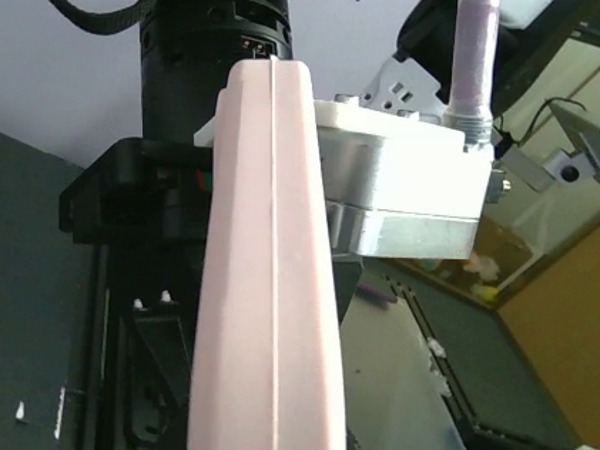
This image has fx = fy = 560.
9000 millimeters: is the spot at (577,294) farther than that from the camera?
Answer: nope
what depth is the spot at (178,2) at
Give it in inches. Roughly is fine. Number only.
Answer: 7
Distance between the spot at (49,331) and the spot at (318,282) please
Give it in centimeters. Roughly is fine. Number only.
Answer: 45
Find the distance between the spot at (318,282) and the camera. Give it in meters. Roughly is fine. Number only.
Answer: 0.07
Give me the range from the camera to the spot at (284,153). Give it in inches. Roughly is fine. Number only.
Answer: 3
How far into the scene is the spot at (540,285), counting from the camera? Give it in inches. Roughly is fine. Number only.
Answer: 160
